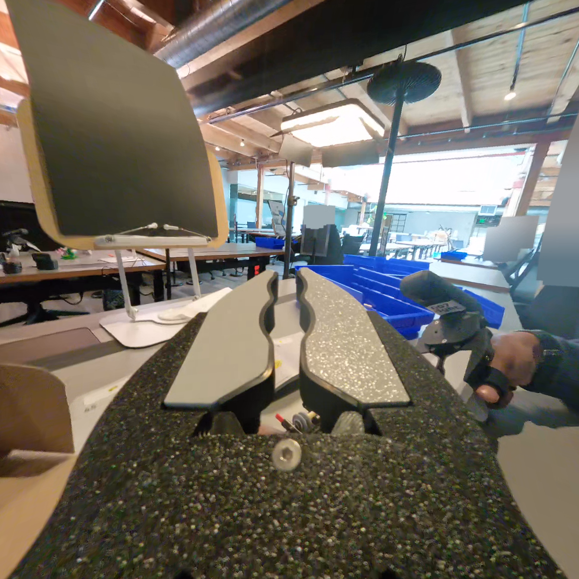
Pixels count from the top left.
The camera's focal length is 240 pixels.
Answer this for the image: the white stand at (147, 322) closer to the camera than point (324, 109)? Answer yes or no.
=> Yes
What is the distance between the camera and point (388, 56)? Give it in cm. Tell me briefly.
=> From where the picture was taken, point (388, 56) is about 313.5 centimetres away.
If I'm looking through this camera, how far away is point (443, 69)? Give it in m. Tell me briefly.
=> Point (443, 69) lies at roughly 3.339 metres from the camera.
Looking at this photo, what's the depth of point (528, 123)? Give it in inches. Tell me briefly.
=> From the viewpoint of this photo, point (528, 123) is 172.3 inches away.
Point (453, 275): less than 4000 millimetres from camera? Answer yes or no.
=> Yes
